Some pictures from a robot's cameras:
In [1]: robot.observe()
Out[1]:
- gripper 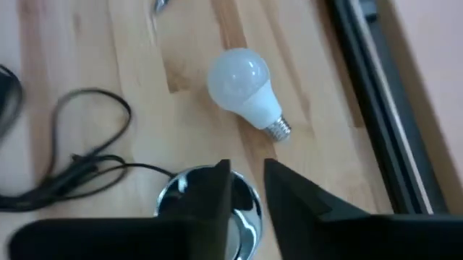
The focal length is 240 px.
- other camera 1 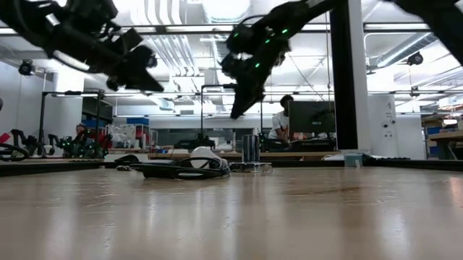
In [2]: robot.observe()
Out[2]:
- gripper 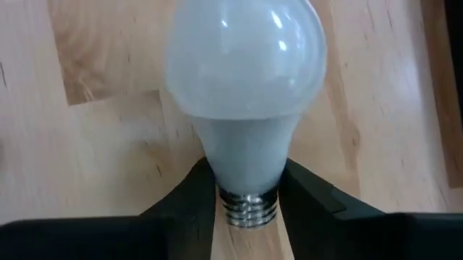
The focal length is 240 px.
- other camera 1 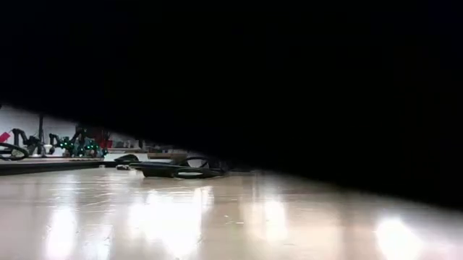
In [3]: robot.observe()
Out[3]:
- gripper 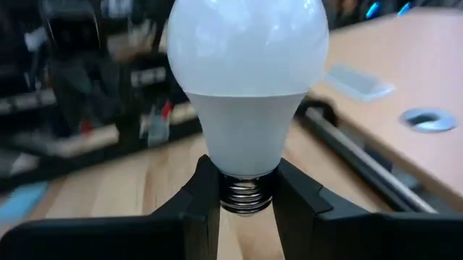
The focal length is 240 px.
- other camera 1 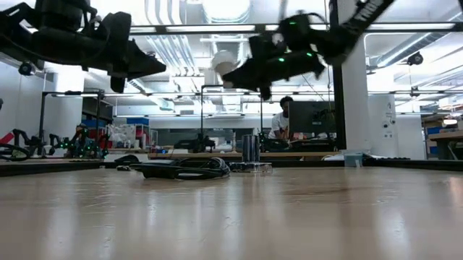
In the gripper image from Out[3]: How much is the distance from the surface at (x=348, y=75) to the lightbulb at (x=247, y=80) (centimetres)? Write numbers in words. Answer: fifty-nine centimetres
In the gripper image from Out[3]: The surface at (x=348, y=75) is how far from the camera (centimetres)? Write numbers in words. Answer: fifty-seven centimetres
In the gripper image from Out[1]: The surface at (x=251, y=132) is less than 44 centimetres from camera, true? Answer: yes
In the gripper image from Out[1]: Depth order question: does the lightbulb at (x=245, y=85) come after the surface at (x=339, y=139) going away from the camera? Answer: no
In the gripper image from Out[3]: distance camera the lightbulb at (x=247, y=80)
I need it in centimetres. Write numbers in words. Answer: seven centimetres
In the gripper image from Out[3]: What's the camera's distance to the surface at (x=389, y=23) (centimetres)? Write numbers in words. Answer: eighty-nine centimetres
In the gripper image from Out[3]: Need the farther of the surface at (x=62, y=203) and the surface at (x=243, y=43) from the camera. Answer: the surface at (x=62, y=203)
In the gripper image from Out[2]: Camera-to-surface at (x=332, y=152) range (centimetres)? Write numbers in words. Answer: twelve centimetres
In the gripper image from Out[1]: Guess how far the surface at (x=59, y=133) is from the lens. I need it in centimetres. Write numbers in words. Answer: twenty-three centimetres
